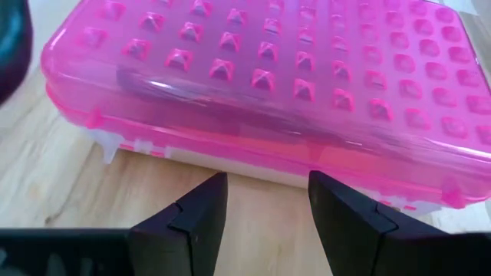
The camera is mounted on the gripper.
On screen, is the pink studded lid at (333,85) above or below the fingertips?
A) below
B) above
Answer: B)
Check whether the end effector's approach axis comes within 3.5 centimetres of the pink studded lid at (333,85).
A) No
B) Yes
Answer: A)
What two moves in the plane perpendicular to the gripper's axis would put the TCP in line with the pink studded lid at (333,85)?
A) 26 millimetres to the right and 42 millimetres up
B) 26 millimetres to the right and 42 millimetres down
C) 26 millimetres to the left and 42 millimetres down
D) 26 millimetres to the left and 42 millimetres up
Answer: A)
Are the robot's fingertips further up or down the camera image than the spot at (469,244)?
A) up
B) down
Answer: A)
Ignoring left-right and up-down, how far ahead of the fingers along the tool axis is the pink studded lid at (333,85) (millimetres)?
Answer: 10 millimetres.
